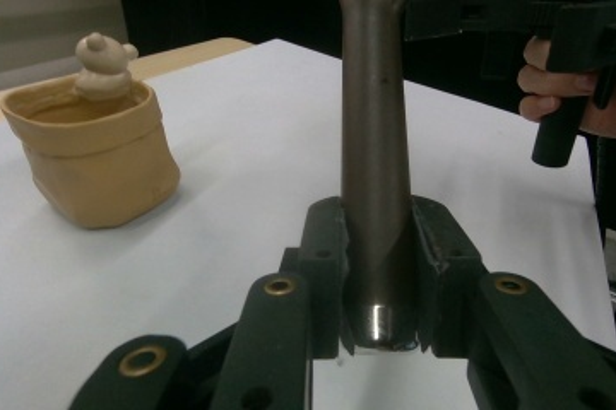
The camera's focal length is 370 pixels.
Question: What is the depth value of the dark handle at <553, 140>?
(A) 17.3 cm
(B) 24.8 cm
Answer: (B)

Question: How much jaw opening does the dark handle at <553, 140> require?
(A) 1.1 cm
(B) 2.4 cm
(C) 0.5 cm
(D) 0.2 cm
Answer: (B)

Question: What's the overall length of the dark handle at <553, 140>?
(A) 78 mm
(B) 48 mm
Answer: (B)

